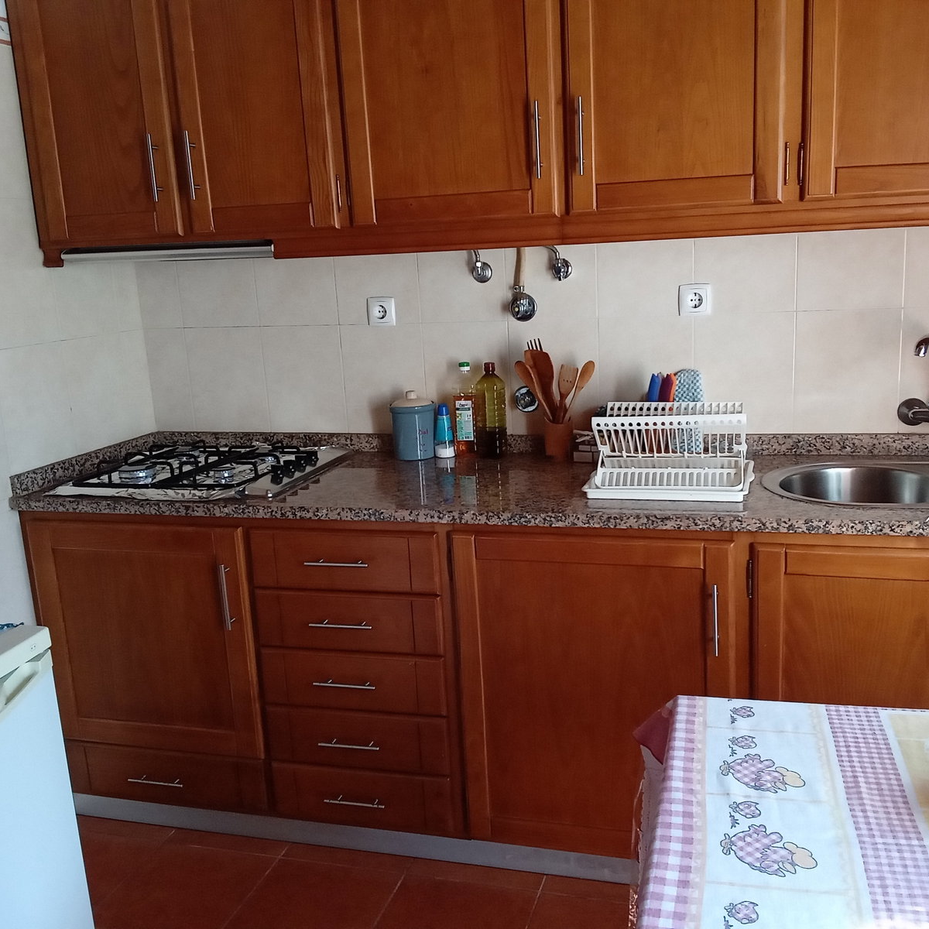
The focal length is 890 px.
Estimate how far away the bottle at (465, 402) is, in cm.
245.9
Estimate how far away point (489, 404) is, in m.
2.40
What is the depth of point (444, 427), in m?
2.44
